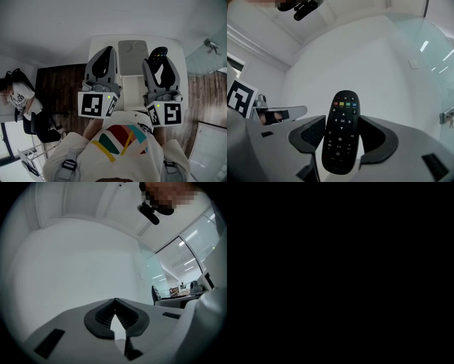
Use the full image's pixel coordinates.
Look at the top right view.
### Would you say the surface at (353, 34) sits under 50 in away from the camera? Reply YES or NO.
YES

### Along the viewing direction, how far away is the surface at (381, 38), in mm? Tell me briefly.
The z-distance from the camera to the surface at (381, 38) is 466 mm.

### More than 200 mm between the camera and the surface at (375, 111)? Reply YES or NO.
YES

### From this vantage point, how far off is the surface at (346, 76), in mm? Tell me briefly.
The surface at (346, 76) sits 557 mm from the camera.

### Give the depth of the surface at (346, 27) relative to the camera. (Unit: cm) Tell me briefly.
The surface at (346, 27) appears at a camera distance of 73.7 cm.

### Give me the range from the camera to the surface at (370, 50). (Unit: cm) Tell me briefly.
The surface at (370, 50) lies at roughly 49.9 cm from the camera.

